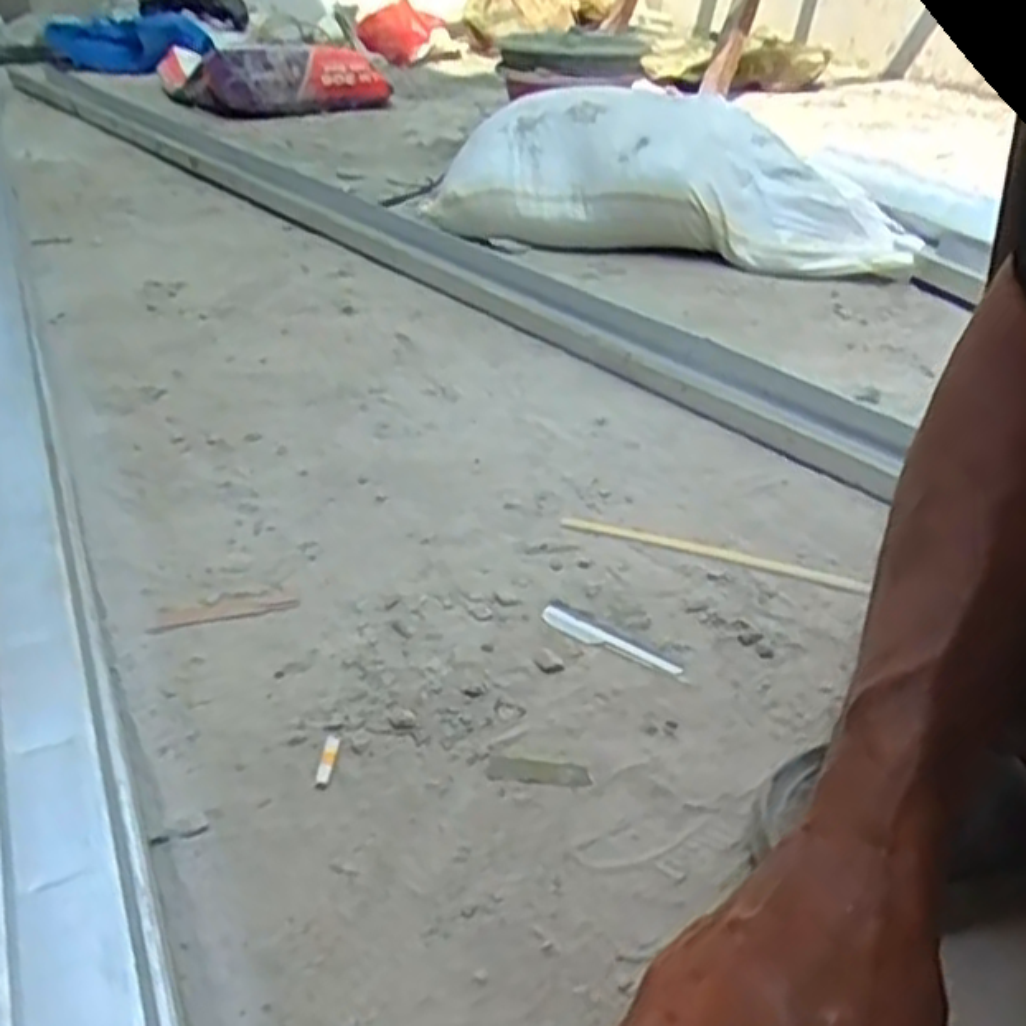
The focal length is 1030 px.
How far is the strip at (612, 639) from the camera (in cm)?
69.4
